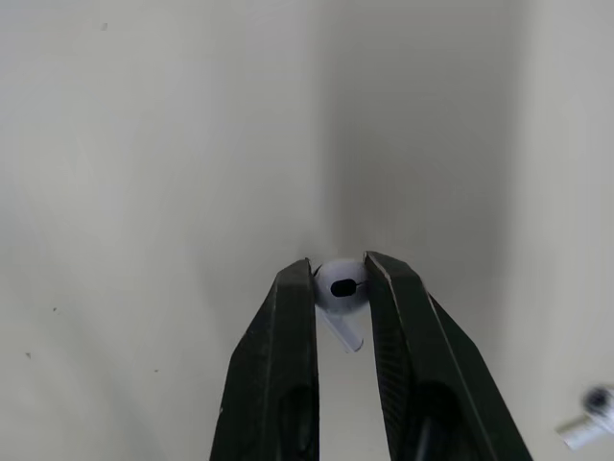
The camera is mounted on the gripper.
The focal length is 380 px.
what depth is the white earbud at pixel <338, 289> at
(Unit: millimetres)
The z-distance from the camera to the white earbud at pixel <338, 289> is 95 mm.
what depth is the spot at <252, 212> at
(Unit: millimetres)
The z-distance from the camera to the spot at <252, 212> is 105 mm.
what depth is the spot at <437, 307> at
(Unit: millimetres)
The z-distance from the camera to the spot at <437, 307> is 73 mm.
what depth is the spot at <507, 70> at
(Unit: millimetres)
The z-distance from the camera to the spot at <507, 70> is 94 mm.
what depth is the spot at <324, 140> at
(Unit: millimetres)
The z-distance from the camera to the spot at <324, 140> is 98 mm.
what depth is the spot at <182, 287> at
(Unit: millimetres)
The z-distance from the camera to the spot at <182, 287> is 113 mm.
